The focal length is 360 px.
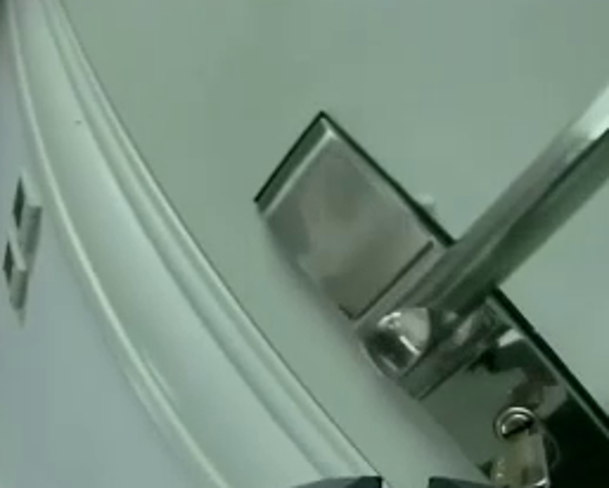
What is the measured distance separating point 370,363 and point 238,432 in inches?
4.37

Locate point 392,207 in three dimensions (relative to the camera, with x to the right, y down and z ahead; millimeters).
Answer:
(42, -19, 173)

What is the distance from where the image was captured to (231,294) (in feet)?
0.814

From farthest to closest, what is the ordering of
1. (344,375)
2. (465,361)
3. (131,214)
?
(131,214) > (344,375) > (465,361)

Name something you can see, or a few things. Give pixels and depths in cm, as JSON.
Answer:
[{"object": "small key", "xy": [522, 451], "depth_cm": 11.9}, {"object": "handle", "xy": [558, 200], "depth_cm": 8.9}, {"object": "plate", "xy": [349, 230], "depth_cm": 18.7}]

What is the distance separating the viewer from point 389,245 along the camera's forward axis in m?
0.174

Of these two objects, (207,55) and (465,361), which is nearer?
(465,361)

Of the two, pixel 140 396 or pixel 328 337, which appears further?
pixel 140 396

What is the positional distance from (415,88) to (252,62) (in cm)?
11.8

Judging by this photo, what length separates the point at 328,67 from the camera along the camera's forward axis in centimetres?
20.6

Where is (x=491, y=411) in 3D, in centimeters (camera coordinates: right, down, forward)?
(8.6, 7.9, 14.1)

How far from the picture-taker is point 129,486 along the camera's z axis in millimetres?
363

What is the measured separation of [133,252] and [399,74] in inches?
9.24

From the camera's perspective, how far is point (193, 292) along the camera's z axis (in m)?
0.262

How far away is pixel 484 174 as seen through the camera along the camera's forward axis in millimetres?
156

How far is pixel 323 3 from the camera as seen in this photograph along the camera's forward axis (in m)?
0.210

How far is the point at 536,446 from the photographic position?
11.7cm

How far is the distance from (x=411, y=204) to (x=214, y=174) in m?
0.146
